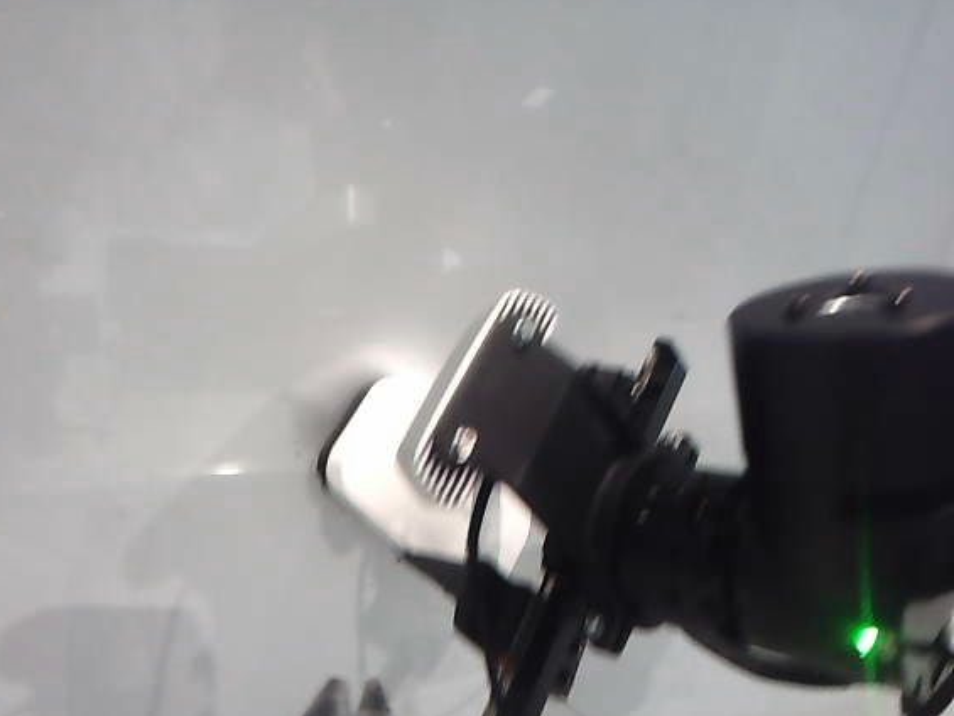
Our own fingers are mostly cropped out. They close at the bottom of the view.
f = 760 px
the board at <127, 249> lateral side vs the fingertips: Left.
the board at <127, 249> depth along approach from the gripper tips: 0.208 m.
